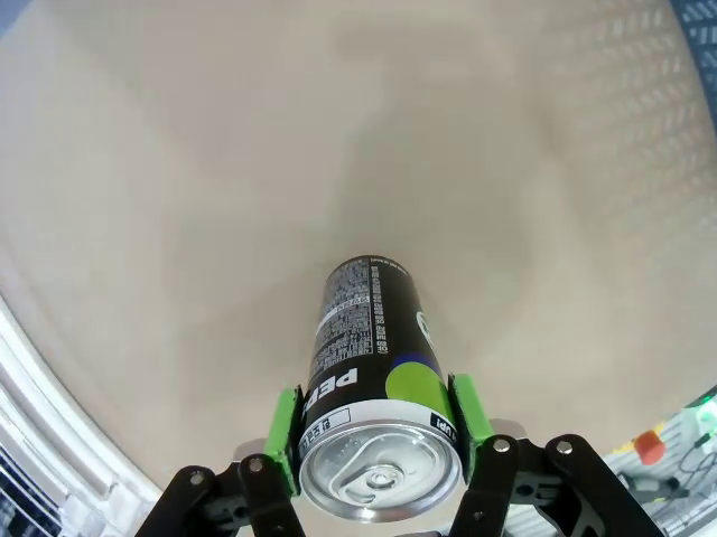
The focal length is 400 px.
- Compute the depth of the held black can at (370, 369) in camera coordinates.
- 12.8cm
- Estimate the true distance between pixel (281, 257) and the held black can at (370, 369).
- 14.2cm
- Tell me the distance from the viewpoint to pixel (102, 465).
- 34.0cm
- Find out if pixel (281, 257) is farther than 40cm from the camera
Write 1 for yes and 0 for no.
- 0
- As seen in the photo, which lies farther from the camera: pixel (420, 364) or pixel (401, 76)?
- Pixel (401, 76)
